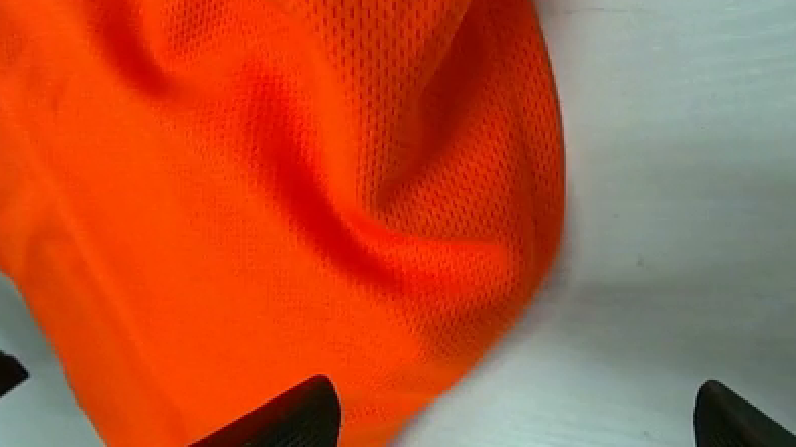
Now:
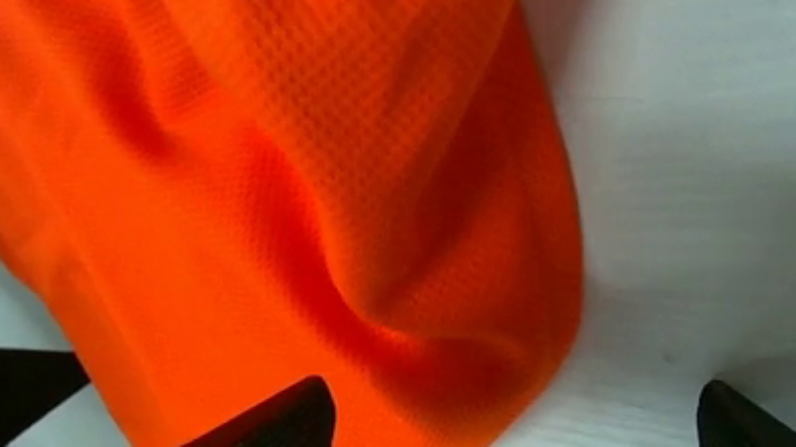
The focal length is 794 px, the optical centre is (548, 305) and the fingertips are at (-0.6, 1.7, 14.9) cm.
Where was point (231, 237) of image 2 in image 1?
[232, 165]
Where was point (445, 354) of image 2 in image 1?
[441, 260]
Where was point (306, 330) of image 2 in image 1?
[303, 254]
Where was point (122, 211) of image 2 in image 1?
[114, 163]
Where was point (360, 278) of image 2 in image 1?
[366, 171]
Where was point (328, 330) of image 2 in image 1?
[325, 249]
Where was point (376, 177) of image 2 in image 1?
[390, 60]
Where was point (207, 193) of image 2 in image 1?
[206, 126]
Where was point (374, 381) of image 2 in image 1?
[370, 295]
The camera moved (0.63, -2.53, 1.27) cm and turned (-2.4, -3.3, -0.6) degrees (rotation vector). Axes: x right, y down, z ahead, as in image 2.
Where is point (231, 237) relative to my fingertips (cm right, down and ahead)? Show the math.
Same point in image 1: (232, 165)
Lens distortion: small
Corrected for the turn = (232, 165) rotated by (2.4, 3.3, 0.6) degrees = (283, 131)
Shift in y = 131 - 237 = -106 px
Pixels from centre = 131 - 305 = -174 px
Depth = (focal length * move down - pixels from centre * move ahead) / shift = (794 * (-2.53) - (-174) * 1.27) / (-106) = (-2008.82 - (-220.98)) / (-106) = -1787.84 / (-106) = 16.9 cm
Right of the camera = (x - centre x) * depth / focal length = (231 - 548) * 16.9 / 794 = -6.7 cm
Down from the camera = (y - centre y) * depth / focal length = (237 - 305) * 16.9 / 794 = -1.4 cm
Offset = (right, down, depth) - fingertips = (-6.7, -1.4, 16.9) - (-0.6, 1.7, 14.9) = (-6.1, -3.1, 2.0) cm
Between the fingers? no
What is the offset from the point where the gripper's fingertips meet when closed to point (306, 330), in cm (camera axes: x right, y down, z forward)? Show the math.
Same point in image 1: (303, 254)
Lens distortion: small
Corrected for the turn = (303, 254) rotated by (2.4, 3.3, 0.6) degrees = (352, 219)
Shift in y = 219 - 330 = -111 px
Pixels from centre = 219 - 305 = -86 px
Depth = (focal length * move down - pixels from centre * move ahead) / shift = (794 * (-2.53) - (-86) * 1.27) / (-111) = (-2008.82 - (-109.22)) / (-111) = -1899.6 / (-111) = 17.1 cm
Right of the camera = (x - centre x) * depth / focal length = (306 - 548) * 17.1 / 794 = -5.2 cm
Down from the camera = (y - centre y) * depth / focal length = (330 - 305) * 17.1 / 794 = 0.5 cm
Offset = (right, down, depth) - fingertips = (-5.2, 0.5, 17.1) - (-0.6, 1.7, 14.9) = (-4.6, -1.2, 2.2) cm
Between the fingers? no
